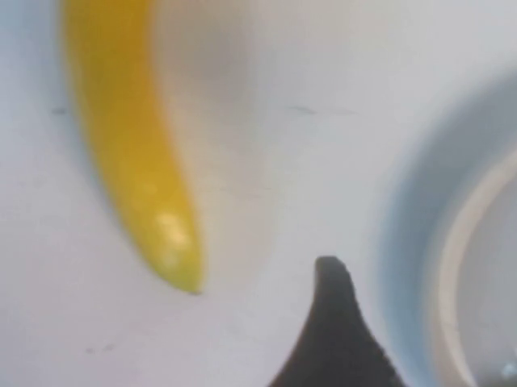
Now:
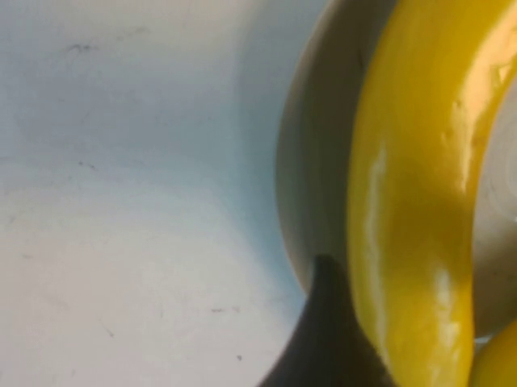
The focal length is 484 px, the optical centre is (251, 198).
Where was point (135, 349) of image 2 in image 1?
[235, 356]
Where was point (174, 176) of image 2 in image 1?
[333, 229]
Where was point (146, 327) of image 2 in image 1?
[253, 341]
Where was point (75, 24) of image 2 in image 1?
[314, 100]
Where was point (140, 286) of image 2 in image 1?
[266, 305]
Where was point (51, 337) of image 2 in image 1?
[173, 322]
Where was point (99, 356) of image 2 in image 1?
[203, 353]
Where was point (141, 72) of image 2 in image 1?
[345, 147]
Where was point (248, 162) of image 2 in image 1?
[394, 238]
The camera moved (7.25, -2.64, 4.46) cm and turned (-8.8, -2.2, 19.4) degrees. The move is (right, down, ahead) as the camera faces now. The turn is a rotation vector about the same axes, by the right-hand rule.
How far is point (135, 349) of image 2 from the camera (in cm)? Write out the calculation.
In image 1: (235, 356)
Lens distortion: small
Without the rotation = (235, 356) rotated by (8.8, 2.2, -19.4) degrees = (293, 272)
Parallax in x = 293 - 135 = 158 px
Pixels from centre = 293 - 251 = 42 px
Depth = (focal length * move right - pixels from centre * move ahead) / parallax = (484 * 7.25 - 42 * 4.46) / 158 = (3509 - 187.32) / 158 = 3321.68 / 158 = 21.0 cm
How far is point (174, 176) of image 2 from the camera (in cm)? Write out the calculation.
In image 1: (333, 229)
Lens distortion: small
Without the rotation = (333, 229) rotated by (8.8, 2.2, -19.4) degrees = (346, 123)
Parallax in x = 346 - 174 = 172 px
Pixels from centre = 346 - 251 = 95 px
Depth = (focal length * move right - pixels from centre * move ahead) / parallax = (484 * 7.25 - 95 * 4.46) / 172 = (3509 - 423.7) / 172 = 3085.3 / 172 = 17.9 cm
